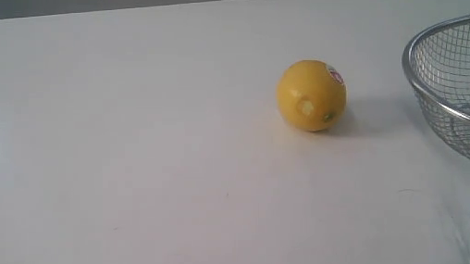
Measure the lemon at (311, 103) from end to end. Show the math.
Physical size ≈ 5.8 cm
Edges: (311, 60), (311, 131)
Size in the image = 131 - 60 = 71 px
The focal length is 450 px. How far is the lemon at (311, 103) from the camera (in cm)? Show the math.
Depth = focal length * physical size / size in the image = 450 * 5.8 / 71 = 36.8 cm
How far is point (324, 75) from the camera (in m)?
0.37
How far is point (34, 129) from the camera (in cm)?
43.2
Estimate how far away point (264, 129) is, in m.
0.41
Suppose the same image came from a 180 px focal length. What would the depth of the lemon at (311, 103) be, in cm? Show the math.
Depth = focal length * physical size / size in the image = 180 * 5.8 / 71 = 14.7 cm
